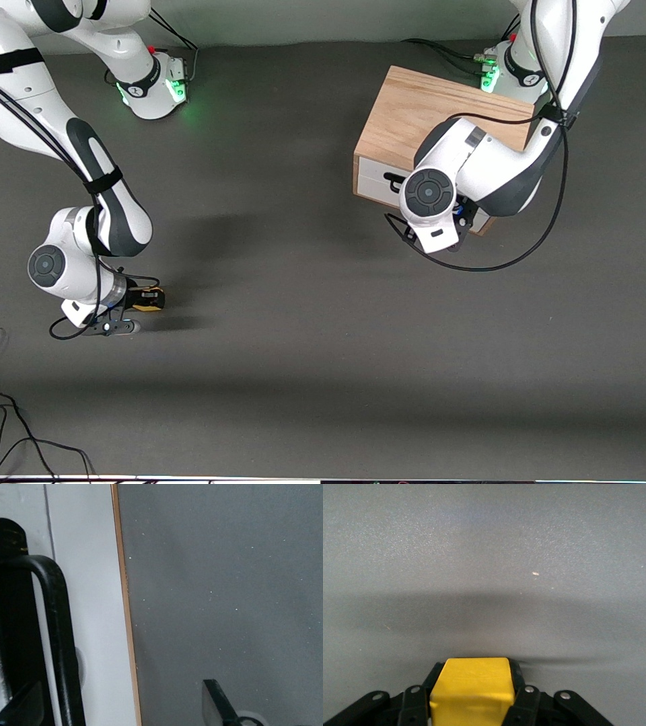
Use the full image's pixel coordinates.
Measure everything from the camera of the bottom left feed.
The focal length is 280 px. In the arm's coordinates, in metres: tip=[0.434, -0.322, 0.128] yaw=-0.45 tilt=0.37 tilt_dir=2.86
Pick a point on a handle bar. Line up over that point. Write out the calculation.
Handle bar: pixel (60, 633)
Where the gripper would land: (176, 635)
Error right in the picture ≈ -0.023 m
Error up in the picture ≈ 0.045 m
Picture right, in the arm's axes = (cos(yaw), sin(yaw)) = (cos(-0.45), sin(-0.45)) = (0.900, -0.435)
Picture up, in the arm's axes = (-sin(yaw), cos(yaw)) = (0.435, 0.900)
Move = error right × picture right + error up × picture up = -0.023 × (0.900, -0.435) + 0.045 × (0.435, 0.900) = (-0.001, 0.051) m
Goal = tip + move = (0.434, -0.322) + (-0.001, 0.051) = (0.433, -0.271) m
Length of the move = √((-0.001)² + 0.051²) = 0.051 m
Already lined up (within 0.02 m)? 0.051 ≥ 0.02, so no
